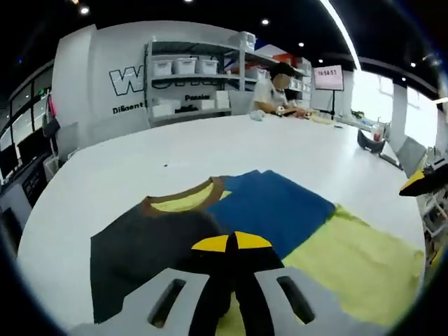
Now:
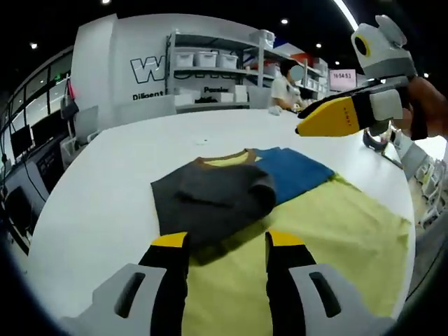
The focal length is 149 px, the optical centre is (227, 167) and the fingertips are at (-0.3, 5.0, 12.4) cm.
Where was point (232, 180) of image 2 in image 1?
[180, 237]
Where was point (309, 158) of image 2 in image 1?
[299, 186]
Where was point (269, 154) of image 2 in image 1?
[244, 183]
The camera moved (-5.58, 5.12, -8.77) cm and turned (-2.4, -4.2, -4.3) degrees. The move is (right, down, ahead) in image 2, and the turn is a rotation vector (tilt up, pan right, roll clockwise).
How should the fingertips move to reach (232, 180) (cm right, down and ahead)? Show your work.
Same point in image 1: (180, 237)
Lens distortion: too large to triangulate
Estimated depth ≈ 23.4 cm
Right of the camera = (x - centre x) · depth / focal length = (232 - 227) · 23.4 / 149 = 0.8 cm
Down from the camera = (y - centre y) · depth / focal length = (180 - 167) · 23.4 / 149 = 2.0 cm
From the fingertips = (right, down, depth) - fingertips = (0.8, 2.0, 23.4) - (-0.3, 5.0, 12.4) = (1.1, -3.0, 11.0) cm
If I closed now, would that point be between the fingertips? no
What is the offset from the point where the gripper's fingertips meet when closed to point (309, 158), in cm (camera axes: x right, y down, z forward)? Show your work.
Same point in image 1: (299, 186)
Lens distortion: too large to triangulate
Estimated depth ≈ 30.3 cm
Right of the camera ≈ 18.7 cm
Down from the camera ≈ -2.1 cm
From the fingertips = (right, down, depth) - fingertips = (18.7, -2.1, 30.3) - (-0.3, 5.0, 12.4) = (19.0, -7.1, 17.9) cm
If I closed now, would that point be between the fingertips? no
